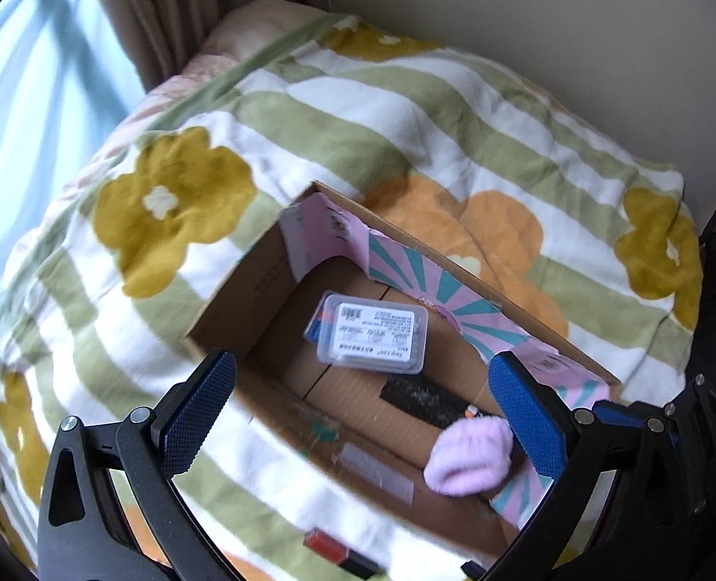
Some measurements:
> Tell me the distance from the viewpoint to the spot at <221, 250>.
Around 29.4 cm.
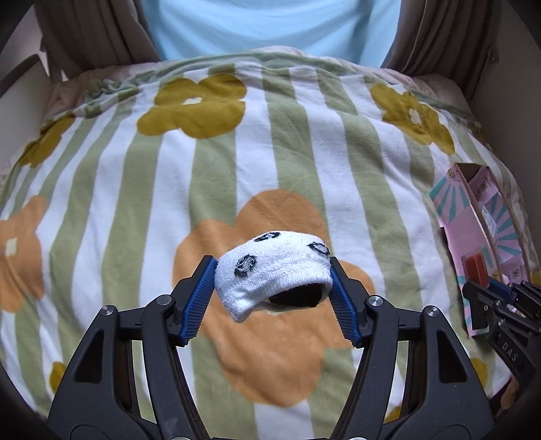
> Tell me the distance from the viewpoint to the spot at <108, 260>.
Around 23.8 cm.
